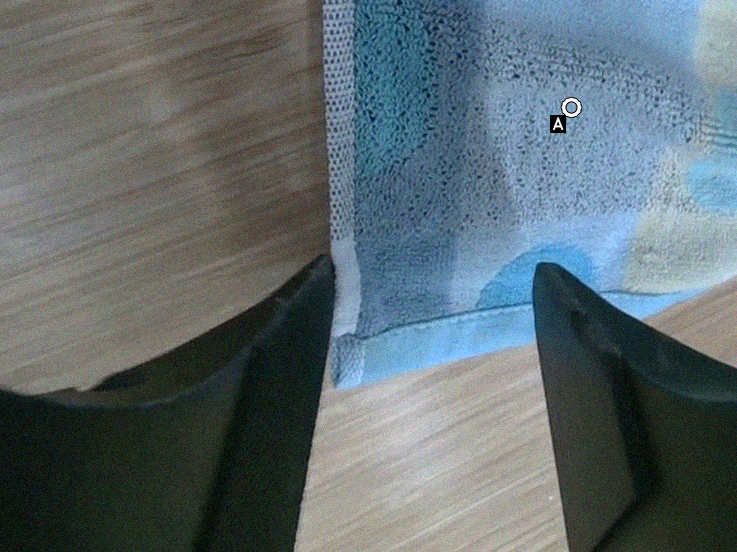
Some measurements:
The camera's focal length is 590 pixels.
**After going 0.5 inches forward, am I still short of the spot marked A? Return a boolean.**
True

